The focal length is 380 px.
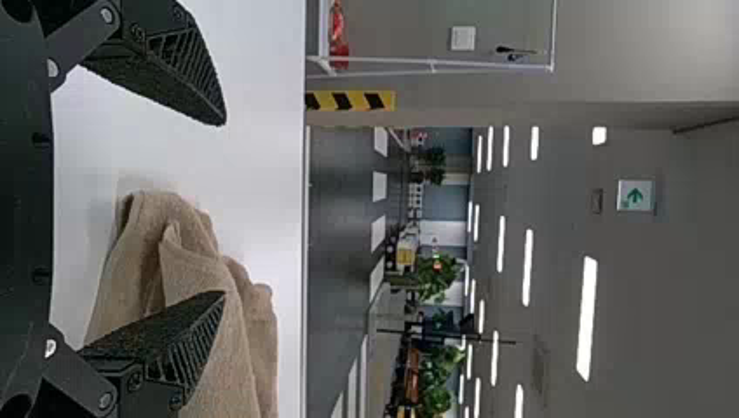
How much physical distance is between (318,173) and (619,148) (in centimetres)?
276.3

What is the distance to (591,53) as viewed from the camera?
6.339 feet

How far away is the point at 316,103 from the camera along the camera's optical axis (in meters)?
2.22

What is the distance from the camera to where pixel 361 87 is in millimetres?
2153

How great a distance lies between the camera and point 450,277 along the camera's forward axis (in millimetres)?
9081

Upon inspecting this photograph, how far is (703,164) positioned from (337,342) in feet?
12.33

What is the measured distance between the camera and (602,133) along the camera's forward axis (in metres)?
3.72

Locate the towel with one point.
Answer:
[210, 288]

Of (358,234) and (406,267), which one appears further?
(406,267)

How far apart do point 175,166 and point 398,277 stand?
29.349 feet

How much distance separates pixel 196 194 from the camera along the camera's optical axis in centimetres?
35.6

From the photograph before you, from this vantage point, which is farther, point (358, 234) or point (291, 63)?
point (358, 234)

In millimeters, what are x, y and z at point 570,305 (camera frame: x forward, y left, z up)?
(4414, -2367, -1157)

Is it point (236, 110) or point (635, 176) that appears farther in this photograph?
point (635, 176)

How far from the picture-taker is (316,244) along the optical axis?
3539 mm

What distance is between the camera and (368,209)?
21.256 feet

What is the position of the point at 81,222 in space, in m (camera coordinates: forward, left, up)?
(0.240, 0.185, -0.009)

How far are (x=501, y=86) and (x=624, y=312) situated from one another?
96.94 inches
